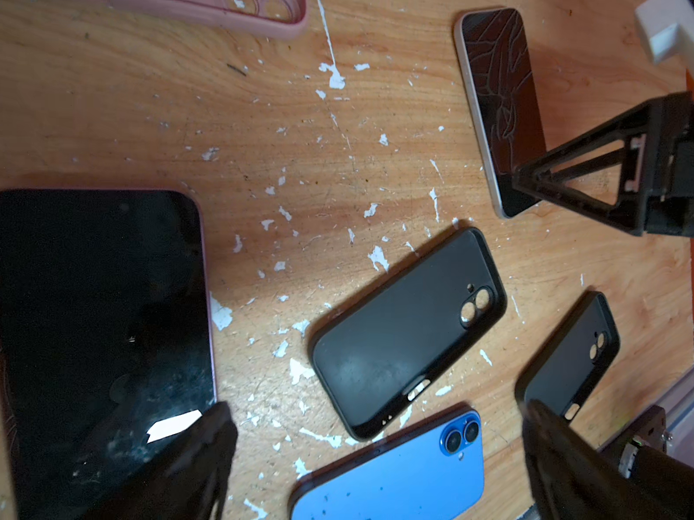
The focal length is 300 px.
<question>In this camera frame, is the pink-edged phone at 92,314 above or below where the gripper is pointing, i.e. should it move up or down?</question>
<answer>Up</answer>
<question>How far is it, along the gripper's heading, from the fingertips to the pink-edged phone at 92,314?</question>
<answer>Roughly 4 cm</answer>
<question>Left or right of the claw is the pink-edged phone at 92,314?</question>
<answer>Left</answer>
